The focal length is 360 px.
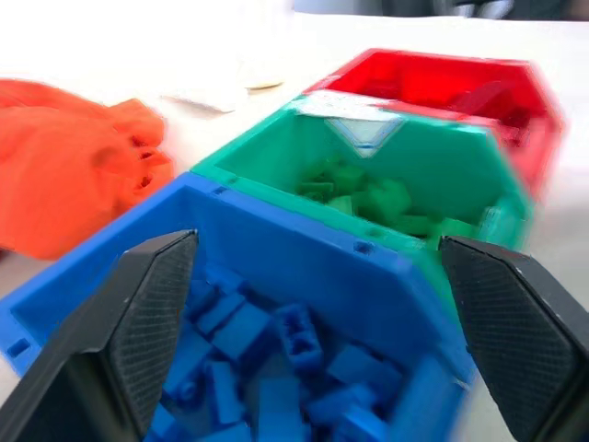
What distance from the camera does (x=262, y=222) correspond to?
0.175 m

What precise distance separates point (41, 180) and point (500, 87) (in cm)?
33.5

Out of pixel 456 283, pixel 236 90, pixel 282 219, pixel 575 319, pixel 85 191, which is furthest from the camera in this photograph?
pixel 236 90

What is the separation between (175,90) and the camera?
0.513 m

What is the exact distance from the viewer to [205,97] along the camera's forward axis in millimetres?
480

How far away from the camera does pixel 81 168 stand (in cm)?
24.1

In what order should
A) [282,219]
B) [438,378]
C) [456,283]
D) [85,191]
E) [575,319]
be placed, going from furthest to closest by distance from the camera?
1. [85,191]
2. [282,219]
3. [438,378]
4. [456,283]
5. [575,319]

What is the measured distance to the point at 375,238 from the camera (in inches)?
6.02

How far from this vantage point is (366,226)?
0.525 ft

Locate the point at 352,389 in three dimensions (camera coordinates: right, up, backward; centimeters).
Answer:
(2.5, -7.2, -15.6)

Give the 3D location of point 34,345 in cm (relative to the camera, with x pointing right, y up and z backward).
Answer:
(-9.8, -4.6, -13.5)

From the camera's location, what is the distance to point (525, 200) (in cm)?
20.9

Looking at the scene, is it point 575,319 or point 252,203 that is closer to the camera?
point 575,319

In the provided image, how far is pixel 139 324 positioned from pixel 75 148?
226 millimetres

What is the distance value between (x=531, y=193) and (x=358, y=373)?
15.4 cm

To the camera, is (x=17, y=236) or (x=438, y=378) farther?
(x=17, y=236)

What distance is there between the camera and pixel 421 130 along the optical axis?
22.1cm

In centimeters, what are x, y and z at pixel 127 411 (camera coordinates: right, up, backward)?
(-2.9, -3.2, -6.2)

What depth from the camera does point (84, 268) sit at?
0.552ft

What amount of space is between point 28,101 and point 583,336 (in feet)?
1.050

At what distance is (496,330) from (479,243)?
0.078ft

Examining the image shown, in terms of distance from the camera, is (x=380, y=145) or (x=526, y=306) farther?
(x=380, y=145)

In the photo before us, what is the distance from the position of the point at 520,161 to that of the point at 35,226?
1.076 ft
